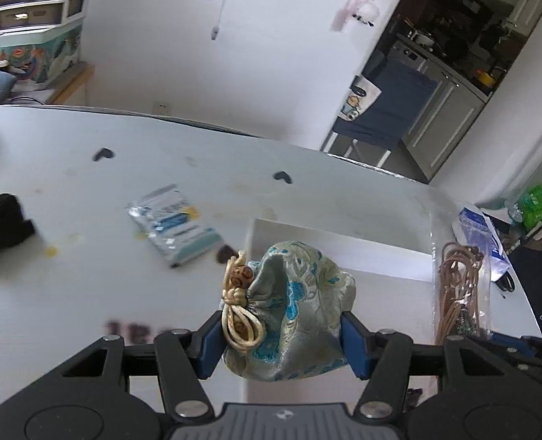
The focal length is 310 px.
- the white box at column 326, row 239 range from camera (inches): 13.0
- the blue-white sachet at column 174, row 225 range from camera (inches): 12.6
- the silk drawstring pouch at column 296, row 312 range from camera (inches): 5.0
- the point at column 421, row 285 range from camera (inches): 15.0
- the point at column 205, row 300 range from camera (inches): 11.1
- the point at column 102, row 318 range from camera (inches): 9.3
